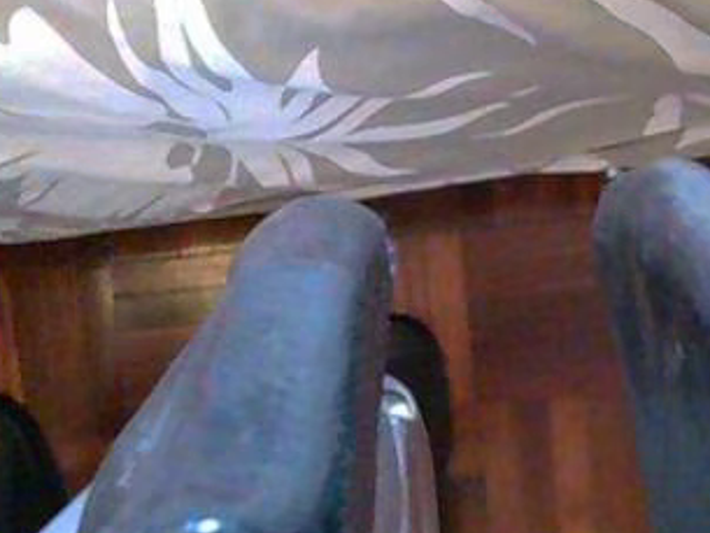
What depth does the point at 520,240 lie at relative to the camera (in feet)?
2.15

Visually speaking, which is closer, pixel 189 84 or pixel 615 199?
pixel 615 199

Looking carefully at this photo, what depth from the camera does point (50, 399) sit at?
715 millimetres

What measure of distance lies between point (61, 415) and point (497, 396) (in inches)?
12.56

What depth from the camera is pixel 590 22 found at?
0.31 meters

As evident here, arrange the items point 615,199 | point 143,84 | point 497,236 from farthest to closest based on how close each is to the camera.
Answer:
1. point 497,236
2. point 143,84
3. point 615,199

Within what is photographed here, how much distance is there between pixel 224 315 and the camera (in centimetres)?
7.3

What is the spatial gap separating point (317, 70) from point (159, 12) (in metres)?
0.06

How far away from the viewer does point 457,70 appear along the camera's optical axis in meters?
0.34

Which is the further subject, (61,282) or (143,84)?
(61,282)

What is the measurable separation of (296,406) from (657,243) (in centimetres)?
3.6

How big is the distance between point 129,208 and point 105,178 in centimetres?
4.9

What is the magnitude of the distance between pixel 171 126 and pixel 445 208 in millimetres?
322

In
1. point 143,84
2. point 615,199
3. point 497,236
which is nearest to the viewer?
point 615,199

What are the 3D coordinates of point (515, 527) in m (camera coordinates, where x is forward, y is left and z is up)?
(0.677, -0.118, -0.196)

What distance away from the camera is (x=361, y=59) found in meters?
0.33

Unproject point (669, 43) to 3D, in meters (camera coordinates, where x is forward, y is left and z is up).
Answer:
(0.329, -0.112, 0.079)

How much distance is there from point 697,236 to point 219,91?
0.28 metres

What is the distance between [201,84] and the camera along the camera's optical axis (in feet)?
1.10

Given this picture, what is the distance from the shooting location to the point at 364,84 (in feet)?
1.14

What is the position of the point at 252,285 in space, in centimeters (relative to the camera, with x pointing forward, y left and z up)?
(7.5, 0.8, -0.2)

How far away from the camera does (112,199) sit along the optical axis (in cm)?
45.2
